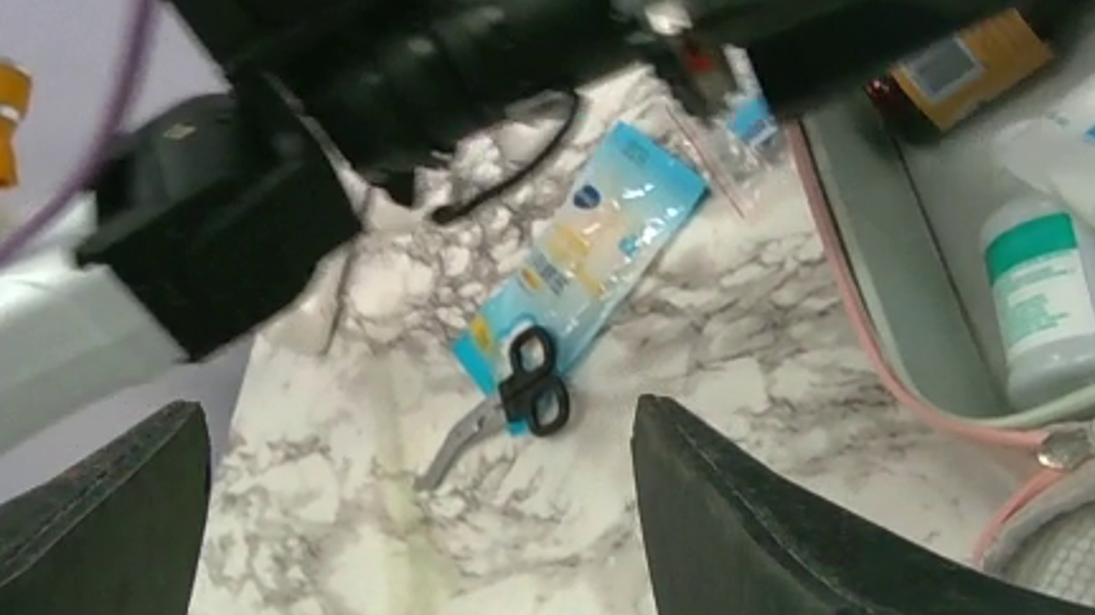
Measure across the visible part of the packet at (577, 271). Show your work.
Physical span ≈ 17.2 cm
Endpoints: (489, 393), (666, 151)
Span in the image = √((666 − 489)² + (393 − 151)²) = 300 px
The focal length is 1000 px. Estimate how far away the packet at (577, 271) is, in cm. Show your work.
Distance = focal length × physical span / span in the image = 1000 × 17.2 / 300 = 57.3 cm
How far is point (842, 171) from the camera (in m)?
0.368
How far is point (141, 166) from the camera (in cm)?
31.5
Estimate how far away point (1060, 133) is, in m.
0.319
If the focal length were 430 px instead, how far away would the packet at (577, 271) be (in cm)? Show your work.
Distance = focal length × physical span / span in the image = 430 × 17.2 / 300 = 24.7 cm
